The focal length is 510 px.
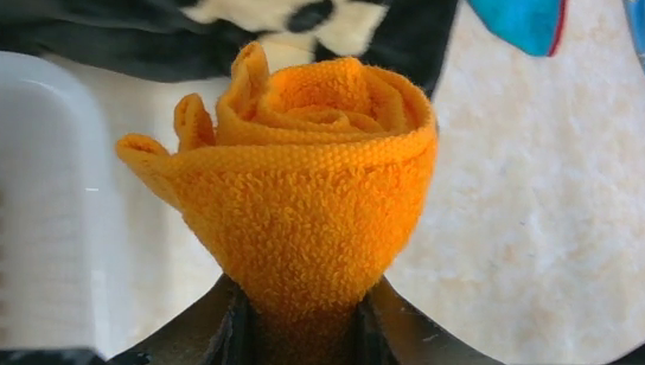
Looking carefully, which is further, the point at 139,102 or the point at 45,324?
the point at 139,102

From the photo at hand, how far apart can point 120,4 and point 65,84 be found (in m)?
0.044

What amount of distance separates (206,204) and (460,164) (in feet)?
1.369

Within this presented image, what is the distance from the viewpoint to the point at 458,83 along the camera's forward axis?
0.494m

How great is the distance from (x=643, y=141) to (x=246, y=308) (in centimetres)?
69.2

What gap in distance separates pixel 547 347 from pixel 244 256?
508 mm

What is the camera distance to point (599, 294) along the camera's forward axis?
22.48 inches

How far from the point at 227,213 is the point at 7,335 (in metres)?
0.266

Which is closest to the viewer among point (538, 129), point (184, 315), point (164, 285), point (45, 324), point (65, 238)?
point (184, 315)

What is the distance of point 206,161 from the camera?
9.1 centimetres

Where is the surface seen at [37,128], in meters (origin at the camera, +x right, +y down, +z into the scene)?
(-0.134, -0.025, 0.236)

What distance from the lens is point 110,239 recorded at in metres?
0.224

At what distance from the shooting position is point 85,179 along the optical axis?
22.1 centimetres

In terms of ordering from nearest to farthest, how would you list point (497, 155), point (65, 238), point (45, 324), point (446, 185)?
point (65, 238) → point (45, 324) → point (446, 185) → point (497, 155)

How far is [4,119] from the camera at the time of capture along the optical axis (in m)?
0.239

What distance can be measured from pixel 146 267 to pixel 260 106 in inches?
10.04

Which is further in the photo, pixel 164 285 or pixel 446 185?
pixel 446 185

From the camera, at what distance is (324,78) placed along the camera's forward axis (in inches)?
4.47

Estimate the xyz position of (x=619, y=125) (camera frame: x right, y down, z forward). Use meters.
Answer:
(0.357, -0.069, 0.626)

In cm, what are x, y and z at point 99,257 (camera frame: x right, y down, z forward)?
(-9.8, 3.3, 21.9)

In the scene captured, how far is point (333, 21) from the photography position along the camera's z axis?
294 mm

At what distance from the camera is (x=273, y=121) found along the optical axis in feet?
0.338

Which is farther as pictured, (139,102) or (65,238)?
(139,102)
